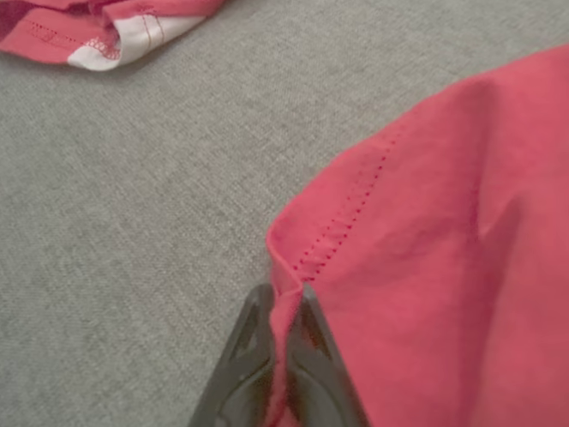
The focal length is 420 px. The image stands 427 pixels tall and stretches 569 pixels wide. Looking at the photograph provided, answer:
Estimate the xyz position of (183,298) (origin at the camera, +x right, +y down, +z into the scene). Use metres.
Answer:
(-0.025, 0.021, 0.103)

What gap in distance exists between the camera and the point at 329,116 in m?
0.135

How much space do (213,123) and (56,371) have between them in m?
0.087

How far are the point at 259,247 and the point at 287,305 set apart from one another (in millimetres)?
22

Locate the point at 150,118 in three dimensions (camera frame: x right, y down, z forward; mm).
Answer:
(-46, -32, 148)

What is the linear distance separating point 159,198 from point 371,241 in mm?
63

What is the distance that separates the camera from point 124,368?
9.5 cm

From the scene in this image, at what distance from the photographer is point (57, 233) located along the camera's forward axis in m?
0.124

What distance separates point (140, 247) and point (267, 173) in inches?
1.63

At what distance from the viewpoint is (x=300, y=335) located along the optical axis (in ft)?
0.281

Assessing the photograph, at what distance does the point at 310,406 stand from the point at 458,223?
0.059 meters

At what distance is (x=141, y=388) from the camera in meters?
0.091

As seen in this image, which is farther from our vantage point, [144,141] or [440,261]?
[144,141]

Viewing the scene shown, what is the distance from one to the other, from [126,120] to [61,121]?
28mm

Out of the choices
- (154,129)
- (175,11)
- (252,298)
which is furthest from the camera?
(175,11)

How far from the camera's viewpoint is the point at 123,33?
0.159 metres

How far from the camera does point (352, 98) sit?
139 mm

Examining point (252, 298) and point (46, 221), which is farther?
point (46, 221)

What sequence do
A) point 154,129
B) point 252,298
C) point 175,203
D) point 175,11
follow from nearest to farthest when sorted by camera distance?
1. point 252,298
2. point 175,203
3. point 154,129
4. point 175,11

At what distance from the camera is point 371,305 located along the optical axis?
3.78 inches

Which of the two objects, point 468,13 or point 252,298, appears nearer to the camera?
point 252,298

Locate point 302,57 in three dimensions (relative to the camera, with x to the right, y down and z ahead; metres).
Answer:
(0.006, -0.055, 0.157)

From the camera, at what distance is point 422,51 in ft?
0.494
